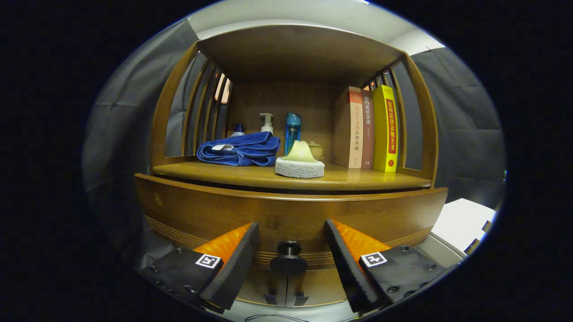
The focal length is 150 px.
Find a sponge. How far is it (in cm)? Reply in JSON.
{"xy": [299, 162], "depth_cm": 21.6}
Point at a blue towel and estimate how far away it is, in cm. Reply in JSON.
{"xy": [239, 150], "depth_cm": 30.1}
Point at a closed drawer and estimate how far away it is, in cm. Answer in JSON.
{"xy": [286, 210], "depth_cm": 14.4}
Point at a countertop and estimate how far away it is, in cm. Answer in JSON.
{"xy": [250, 175], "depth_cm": 21.2}
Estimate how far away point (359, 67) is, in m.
0.35
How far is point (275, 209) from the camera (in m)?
0.14
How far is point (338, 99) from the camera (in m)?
0.48
